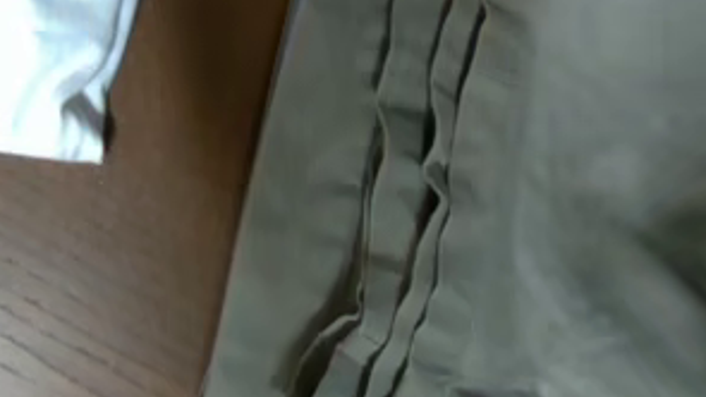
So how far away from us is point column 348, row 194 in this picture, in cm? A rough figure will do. approximately 27cm
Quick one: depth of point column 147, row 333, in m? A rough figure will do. approximately 0.26m
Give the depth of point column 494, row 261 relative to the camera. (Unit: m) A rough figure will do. approximately 0.28m
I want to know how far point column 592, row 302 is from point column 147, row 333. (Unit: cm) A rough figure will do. approximately 16cm
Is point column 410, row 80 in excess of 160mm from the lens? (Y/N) Y
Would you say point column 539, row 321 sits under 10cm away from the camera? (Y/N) N
